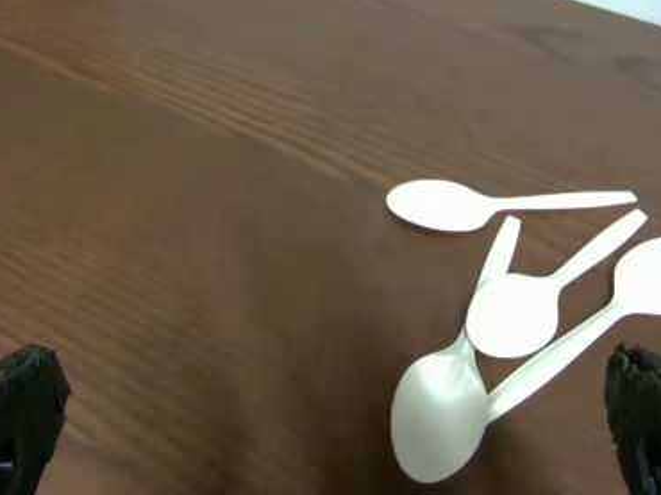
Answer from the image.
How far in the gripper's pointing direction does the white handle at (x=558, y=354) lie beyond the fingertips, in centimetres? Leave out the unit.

13.1

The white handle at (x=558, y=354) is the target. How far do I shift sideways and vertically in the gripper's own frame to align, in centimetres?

10.6 right / 11.8 down

